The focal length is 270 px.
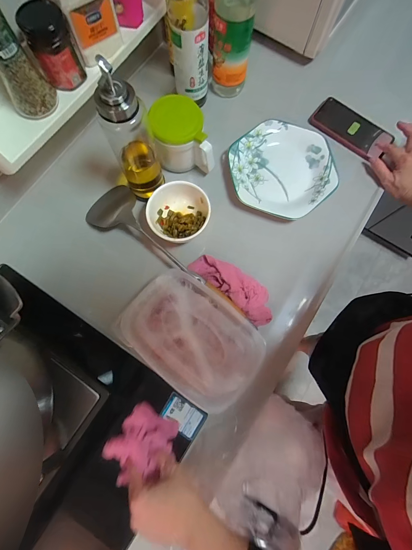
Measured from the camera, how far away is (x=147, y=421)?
0.407 meters

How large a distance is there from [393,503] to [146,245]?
0.460 m

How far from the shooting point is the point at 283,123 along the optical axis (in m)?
0.549

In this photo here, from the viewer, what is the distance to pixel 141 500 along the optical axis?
1.087ft

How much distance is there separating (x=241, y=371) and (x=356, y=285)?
1194mm

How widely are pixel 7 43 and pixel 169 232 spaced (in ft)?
1.030

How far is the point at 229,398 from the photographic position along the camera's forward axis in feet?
1.316

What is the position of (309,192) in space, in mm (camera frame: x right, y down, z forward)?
(202, -162, 523)

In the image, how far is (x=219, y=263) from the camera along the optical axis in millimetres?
483

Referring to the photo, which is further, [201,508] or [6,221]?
[6,221]

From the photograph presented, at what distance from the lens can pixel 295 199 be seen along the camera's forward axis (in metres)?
0.520

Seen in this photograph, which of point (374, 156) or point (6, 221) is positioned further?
point (374, 156)

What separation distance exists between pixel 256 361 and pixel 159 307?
17.4 cm

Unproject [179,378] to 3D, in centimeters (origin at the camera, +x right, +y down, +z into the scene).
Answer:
(-4.1, 15.8, 40.8)

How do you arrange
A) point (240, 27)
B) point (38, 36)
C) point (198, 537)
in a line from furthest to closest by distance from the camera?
point (240, 27), point (38, 36), point (198, 537)

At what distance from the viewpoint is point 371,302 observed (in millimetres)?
483

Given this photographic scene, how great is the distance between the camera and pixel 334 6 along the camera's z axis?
0.518 m

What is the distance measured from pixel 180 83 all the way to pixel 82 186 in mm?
282

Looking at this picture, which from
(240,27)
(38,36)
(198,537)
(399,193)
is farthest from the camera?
(399,193)

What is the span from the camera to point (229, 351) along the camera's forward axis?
40.3 centimetres

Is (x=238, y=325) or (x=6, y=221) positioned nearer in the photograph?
(x=238, y=325)

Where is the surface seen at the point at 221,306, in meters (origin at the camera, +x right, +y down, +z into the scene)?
(0.025, 0.051, 0.436)

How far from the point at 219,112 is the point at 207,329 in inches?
20.31
